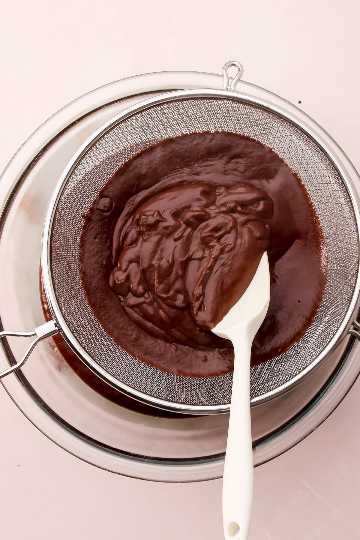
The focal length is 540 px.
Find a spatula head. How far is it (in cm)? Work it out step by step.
Pixel: (249, 304)
Edge pixels: (228, 337), (267, 253)
Apparent span = √((267 − 228)² + (337 − 253)²) = 93 px
Actual span ≈ 5.7 cm
Distance from the camera = focal length × actual span / apparent span = 540 × 5.7 / 93 = 33.1 cm
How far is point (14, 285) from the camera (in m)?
0.390
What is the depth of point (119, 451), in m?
0.378
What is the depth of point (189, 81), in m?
0.391
